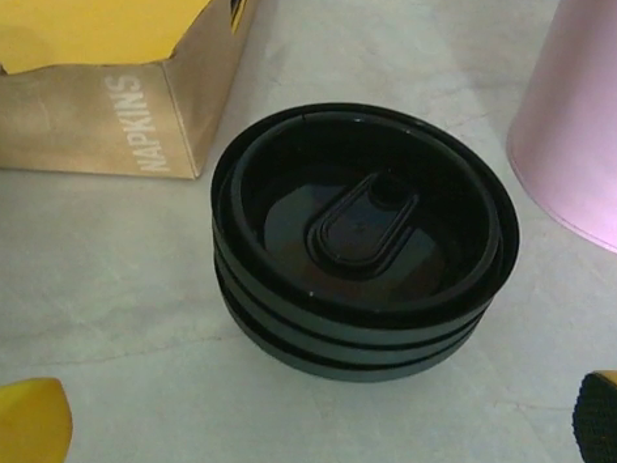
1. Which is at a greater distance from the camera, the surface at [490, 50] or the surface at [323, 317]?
the surface at [490, 50]
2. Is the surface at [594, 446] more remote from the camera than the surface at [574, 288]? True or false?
false
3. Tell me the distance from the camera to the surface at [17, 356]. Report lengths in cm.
17 centimeters
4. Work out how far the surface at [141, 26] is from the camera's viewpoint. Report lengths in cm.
23 centimeters
